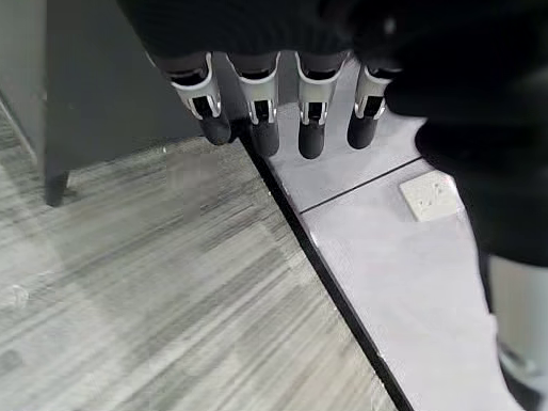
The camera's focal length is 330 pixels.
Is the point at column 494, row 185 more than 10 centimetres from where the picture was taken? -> no
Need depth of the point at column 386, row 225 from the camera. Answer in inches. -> 28.0 inches
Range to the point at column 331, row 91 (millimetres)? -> 150 millimetres
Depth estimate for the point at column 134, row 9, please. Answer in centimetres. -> 7.8 centimetres
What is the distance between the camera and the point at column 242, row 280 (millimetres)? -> 757 millimetres
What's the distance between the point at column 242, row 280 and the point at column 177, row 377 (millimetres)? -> 223 millimetres
